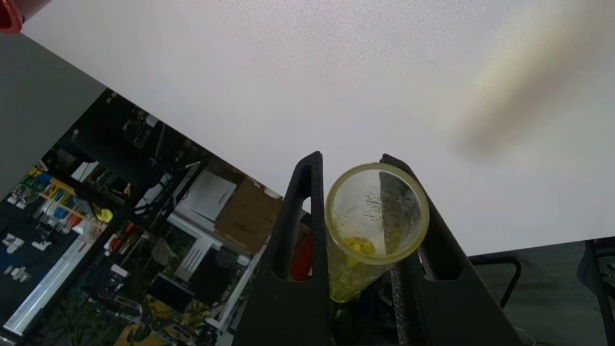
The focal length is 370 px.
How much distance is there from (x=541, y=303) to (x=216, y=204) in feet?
7.020

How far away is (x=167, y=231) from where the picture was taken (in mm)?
2739

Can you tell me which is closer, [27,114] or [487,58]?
[487,58]

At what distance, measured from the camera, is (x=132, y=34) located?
12.88 inches

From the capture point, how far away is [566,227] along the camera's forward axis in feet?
0.812

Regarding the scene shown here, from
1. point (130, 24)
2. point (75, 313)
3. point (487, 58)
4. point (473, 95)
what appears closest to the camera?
point (487, 58)

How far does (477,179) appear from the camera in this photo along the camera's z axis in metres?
0.252

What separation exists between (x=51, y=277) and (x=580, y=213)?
3917mm

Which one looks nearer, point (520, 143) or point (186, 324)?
point (520, 143)

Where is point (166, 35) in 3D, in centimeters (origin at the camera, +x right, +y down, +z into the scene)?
(-11.2, -10.9, 30.2)

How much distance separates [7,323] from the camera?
10.565 feet

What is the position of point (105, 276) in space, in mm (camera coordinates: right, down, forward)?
(-1258, 650, 2351)

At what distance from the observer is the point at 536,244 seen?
0.925 ft

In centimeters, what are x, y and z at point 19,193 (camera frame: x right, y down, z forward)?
(-148.7, 10.5, 196.7)

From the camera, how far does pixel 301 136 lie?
326mm

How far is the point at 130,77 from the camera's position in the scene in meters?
0.399

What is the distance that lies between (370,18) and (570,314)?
2.485 m

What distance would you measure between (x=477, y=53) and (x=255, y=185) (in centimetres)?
237.8

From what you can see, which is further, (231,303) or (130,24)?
(231,303)

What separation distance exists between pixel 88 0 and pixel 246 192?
2198mm

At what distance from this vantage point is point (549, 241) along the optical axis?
10.66 inches

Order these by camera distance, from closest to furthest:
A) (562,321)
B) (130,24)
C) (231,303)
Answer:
(130,24), (562,321), (231,303)

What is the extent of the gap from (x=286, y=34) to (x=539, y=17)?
139mm
